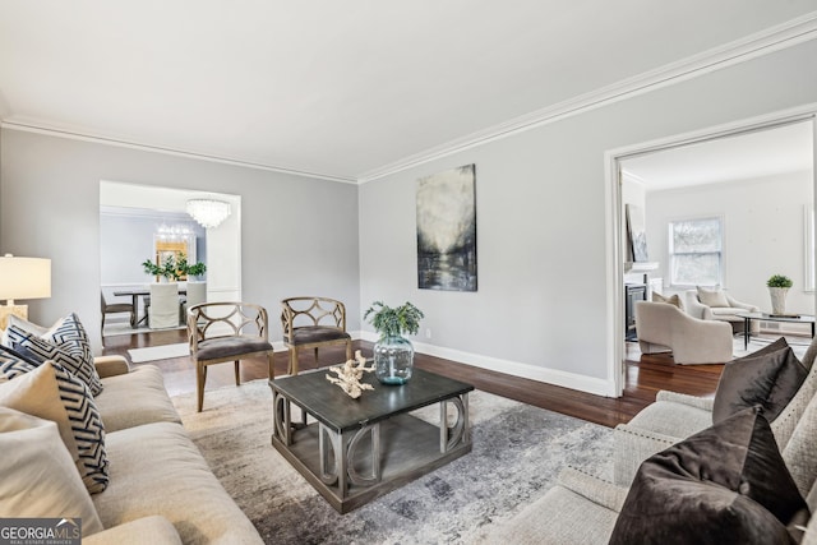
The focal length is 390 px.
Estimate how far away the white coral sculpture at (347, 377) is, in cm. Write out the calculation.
Endpoints: (328, 381), (366, 359)
Real size ≈ 25.5 cm
Apparent size = √((366 − 328)² + (381 − 359)²) = 44 px
Depth = focal length × real size ÷ apparent size = 390 × 25.5 ÷ 44 = 226.0 cm
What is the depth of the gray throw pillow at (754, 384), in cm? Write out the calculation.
Endpoints: (718, 383), (803, 383)
Real size ≈ 28.8 cm
Apparent size = 803 − 718 = 85 px
Depth = focal length × real size ÷ apparent size = 390 × 28.8 ÷ 85 = 132.1 cm
